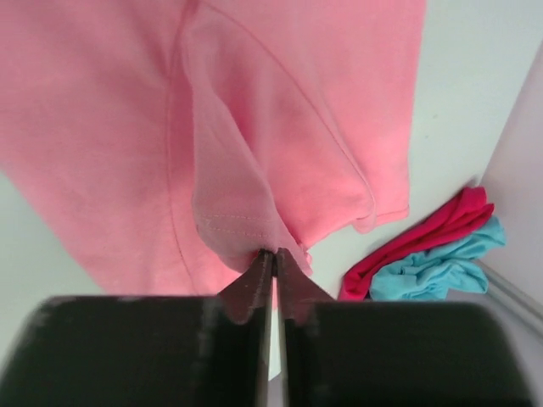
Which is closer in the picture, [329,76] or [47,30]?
[47,30]

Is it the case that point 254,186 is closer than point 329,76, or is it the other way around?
point 254,186

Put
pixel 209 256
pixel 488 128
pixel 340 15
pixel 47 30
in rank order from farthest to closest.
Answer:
pixel 488 128 > pixel 209 256 > pixel 340 15 > pixel 47 30

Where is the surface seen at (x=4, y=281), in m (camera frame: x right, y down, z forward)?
(-0.133, 0.038, 0.161)

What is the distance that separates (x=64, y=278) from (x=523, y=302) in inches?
20.57

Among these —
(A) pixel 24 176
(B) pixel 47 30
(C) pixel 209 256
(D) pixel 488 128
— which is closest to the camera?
(B) pixel 47 30

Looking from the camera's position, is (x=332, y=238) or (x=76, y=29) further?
(x=332, y=238)

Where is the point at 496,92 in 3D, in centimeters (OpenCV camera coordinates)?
(20.3, -10.3, 30.1)

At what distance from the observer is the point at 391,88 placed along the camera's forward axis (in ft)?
0.685

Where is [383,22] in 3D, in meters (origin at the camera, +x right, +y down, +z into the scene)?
(0.058, -0.098, 0.176)

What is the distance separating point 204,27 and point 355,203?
0.157 meters

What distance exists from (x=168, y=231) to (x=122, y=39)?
0.337ft

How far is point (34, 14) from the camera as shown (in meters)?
0.104

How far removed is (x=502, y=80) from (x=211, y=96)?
0.925ft

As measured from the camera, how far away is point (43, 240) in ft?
0.515

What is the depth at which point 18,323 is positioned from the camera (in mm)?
178

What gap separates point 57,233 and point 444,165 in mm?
327

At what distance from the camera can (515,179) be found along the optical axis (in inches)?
14.73

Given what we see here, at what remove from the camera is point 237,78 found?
6.19 inches

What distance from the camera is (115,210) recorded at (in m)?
0.163

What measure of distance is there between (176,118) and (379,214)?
0.675 feet

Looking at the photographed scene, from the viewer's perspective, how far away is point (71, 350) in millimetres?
33

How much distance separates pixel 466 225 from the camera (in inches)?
15.18
